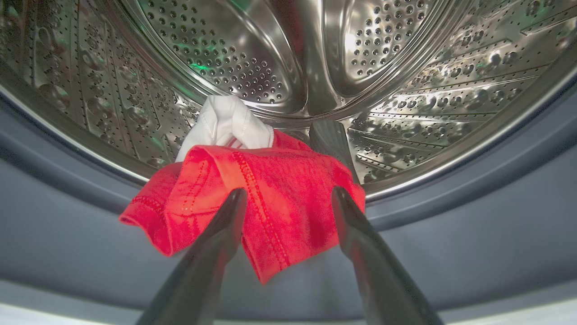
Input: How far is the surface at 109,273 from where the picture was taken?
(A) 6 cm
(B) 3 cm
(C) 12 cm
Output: C
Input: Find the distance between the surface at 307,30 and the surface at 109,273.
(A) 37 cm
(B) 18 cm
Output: A
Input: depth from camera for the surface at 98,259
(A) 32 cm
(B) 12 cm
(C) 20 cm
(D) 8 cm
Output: B
